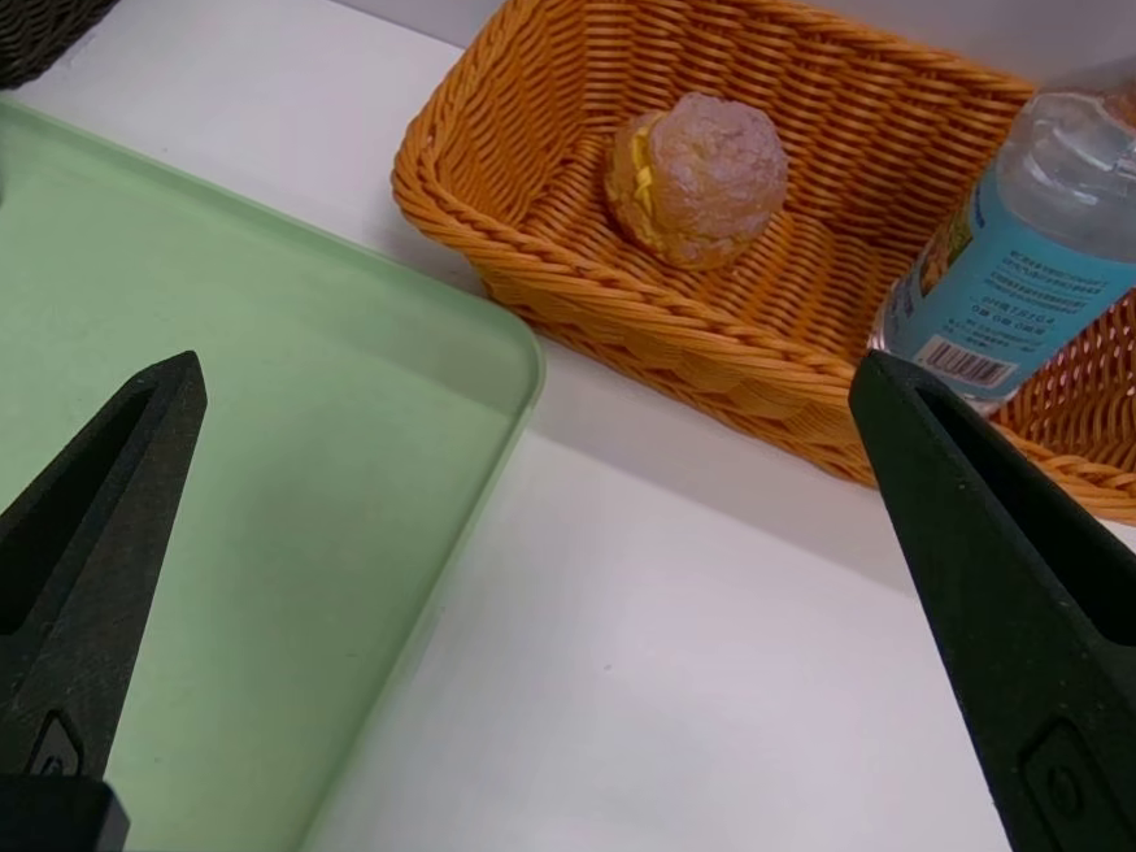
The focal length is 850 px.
- green tray pixel: [5, 372]
- round pastry position in the image: [695, 179]
